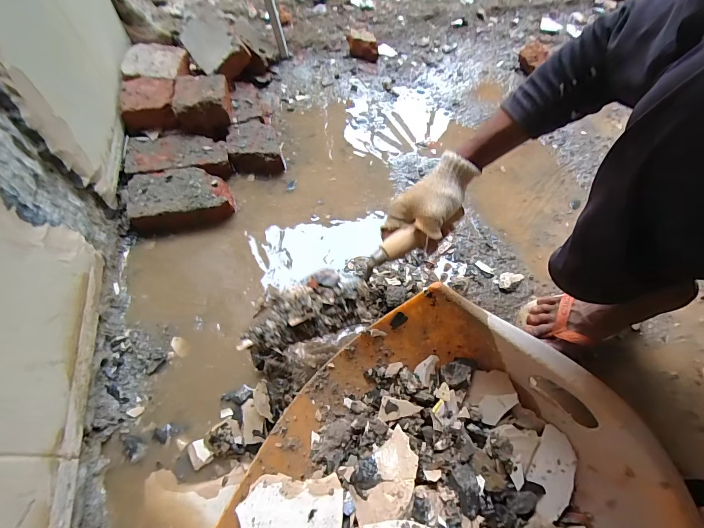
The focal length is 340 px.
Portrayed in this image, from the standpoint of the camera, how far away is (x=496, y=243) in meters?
0.633

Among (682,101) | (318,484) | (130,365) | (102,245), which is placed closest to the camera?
(682,101)

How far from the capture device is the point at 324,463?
1.145ft

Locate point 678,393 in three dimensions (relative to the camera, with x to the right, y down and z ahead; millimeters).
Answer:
(489, 194, 503)

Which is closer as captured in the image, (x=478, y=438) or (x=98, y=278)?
(x=478, y=438)

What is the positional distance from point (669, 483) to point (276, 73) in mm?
1030

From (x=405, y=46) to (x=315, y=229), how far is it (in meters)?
0.676

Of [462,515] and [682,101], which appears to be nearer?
[682,101]

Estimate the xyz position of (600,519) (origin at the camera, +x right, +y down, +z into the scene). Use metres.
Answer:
(0.282, 0.291, 0.381)

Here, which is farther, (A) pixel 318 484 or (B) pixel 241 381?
(B) pixel 241 381

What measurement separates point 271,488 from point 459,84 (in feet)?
3.186

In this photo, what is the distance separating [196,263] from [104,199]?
18.5cm

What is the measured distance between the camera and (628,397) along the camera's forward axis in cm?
50.1

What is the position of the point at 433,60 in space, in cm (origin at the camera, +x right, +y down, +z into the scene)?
(22.9, -56.7, 93.6)

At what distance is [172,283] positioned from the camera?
58.2 cm

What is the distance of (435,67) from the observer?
3.032ft

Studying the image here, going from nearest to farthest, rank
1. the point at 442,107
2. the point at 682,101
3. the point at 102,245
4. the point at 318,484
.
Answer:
the point at 682,101, the point at 318,484, the point at 102,245, the point at 442,107

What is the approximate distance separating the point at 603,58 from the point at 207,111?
2.127 feet

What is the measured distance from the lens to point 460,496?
0.330m

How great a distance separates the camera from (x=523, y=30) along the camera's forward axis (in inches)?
40.06

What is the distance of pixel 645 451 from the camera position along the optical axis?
0.339 meters

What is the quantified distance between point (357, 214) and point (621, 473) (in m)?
0.536

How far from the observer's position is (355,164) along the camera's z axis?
28.87 inches
